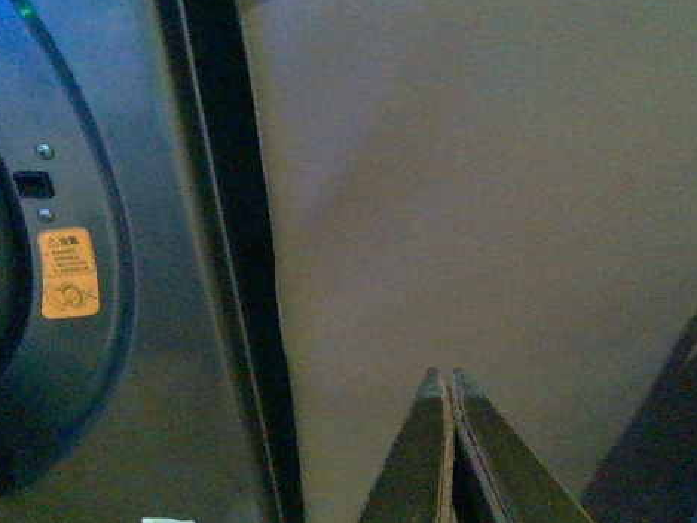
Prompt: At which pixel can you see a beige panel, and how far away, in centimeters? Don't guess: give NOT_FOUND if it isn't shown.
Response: column 529, row 184, 31 centimeters

